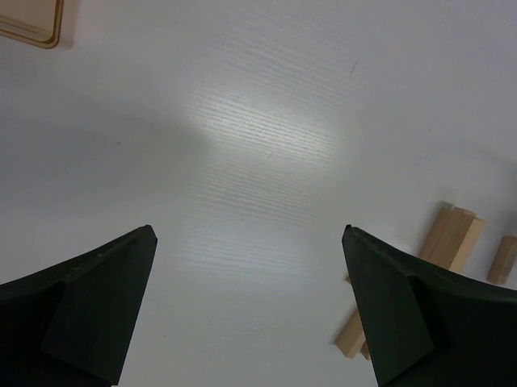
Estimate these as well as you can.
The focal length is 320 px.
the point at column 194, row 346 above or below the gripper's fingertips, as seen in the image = Below
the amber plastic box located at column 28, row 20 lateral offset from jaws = Left: 139 mm
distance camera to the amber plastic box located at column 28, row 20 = 198 mm
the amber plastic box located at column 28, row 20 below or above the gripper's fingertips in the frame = Above
